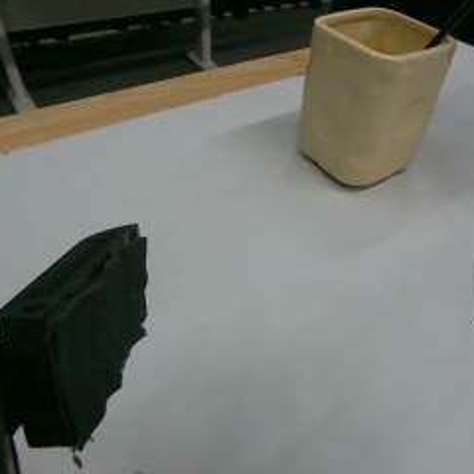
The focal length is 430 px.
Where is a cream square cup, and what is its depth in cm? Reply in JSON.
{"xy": [376, 76], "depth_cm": 27.9}
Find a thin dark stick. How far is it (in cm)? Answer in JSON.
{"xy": [437, 40], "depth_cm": 30.8}
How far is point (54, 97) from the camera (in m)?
1.604
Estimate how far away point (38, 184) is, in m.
0.324
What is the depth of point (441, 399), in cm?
22.9
